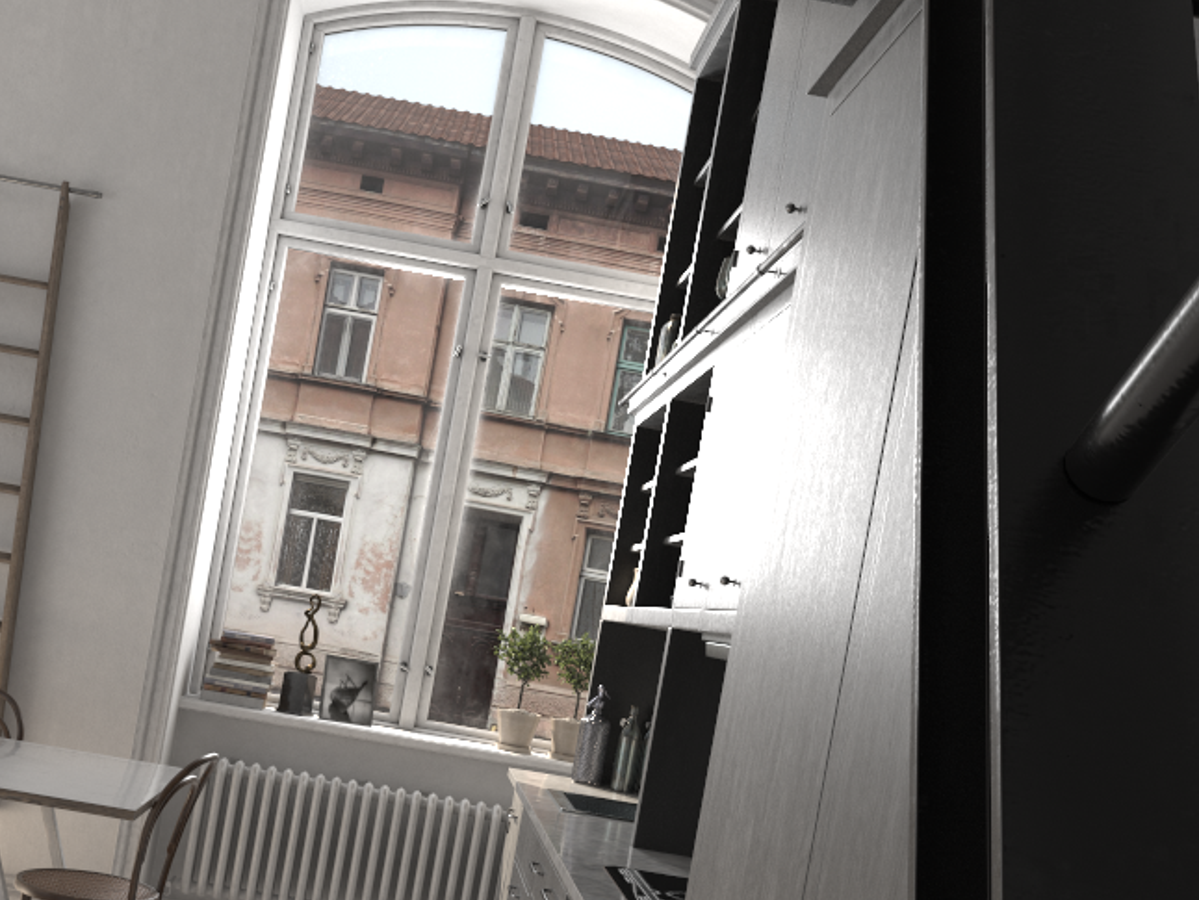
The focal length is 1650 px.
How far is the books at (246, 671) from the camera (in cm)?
656.8
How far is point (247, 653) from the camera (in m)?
6.558
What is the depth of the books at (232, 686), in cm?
655.7
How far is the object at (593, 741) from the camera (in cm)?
580.1
